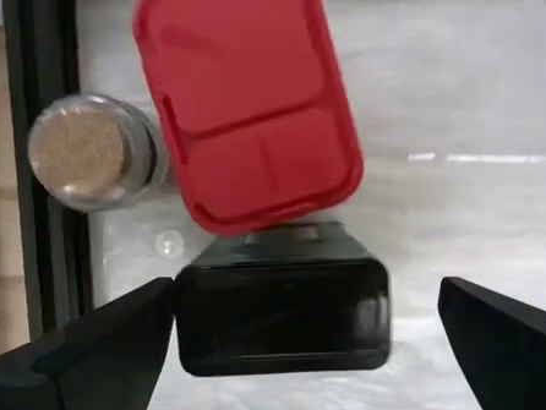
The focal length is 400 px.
Measured along the approach axis, the fingertips are short of the red tin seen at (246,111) by 0.3 inches.
Along the tool axis, the cork-topped jar sits beyond the tool tip by 1.2 inches.
The move that takes the tool tip to the black block, in its own frame, is 0.3 inches left, 0.0 inches down and 0.3 inches back.
The lateral shift required before the jaws line up with the cork-topped jar is 2.8 inches left.
Lining the jaws up with the red tin requires a translation of 0.7 inches left and 1.9 inches up.
In the wrist camera image, pointing straight at the cork-topped jar requires the gripper to move up.
